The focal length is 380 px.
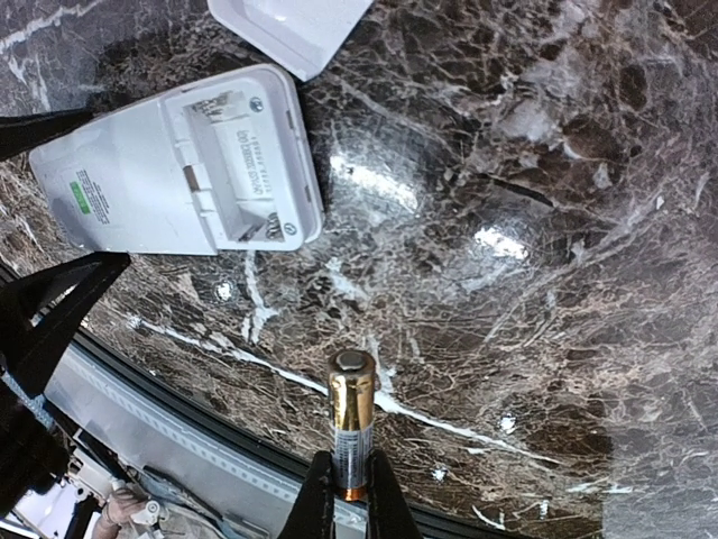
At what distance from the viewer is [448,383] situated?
14.7 cm

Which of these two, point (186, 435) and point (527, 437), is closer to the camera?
point (527, 437)

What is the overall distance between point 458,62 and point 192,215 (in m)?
0.088

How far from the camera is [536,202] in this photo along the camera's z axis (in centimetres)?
9.3

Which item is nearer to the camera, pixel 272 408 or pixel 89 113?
pixel 89 113

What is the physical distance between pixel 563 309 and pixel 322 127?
9.2 centimetres

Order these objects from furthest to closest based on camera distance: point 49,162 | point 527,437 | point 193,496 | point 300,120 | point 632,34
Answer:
point 193,496 > point 527,437 > point 49,162 > point 300,120 > point 632,34

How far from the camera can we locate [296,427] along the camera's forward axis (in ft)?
0.709

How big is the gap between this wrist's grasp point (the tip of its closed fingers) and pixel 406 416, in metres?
0.084

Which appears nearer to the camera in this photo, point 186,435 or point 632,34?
point 632,34

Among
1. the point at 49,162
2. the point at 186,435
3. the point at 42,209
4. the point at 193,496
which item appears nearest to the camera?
the point at 49,162

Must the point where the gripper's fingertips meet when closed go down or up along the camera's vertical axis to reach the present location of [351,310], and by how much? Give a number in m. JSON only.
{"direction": "up", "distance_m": 0.037}

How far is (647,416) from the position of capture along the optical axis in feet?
0.402

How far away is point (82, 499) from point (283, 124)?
112.9 centimetres

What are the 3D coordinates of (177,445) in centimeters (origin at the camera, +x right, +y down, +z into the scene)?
(-17.4, 17.8, 33.9)

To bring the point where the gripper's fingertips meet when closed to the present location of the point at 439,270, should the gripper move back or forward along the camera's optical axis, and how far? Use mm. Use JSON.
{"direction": "forward", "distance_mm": 23}

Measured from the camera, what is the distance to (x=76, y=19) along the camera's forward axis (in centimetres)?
9.8

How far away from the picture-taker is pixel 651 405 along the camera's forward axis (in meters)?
0.119

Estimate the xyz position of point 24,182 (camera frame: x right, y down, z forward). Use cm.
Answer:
(-19.7, -5.3, 17.2)

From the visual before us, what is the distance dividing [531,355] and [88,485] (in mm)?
1089

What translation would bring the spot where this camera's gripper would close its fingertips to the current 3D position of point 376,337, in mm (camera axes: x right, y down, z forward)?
(10, -27, 51)

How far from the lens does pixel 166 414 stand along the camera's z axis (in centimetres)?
28.9

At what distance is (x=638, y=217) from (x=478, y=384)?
3.47 inches

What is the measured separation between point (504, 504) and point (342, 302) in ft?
0.616

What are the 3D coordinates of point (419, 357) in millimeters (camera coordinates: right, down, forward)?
(27, 33, 143)

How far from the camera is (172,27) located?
9.3 centimetres

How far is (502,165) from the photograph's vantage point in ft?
0.298
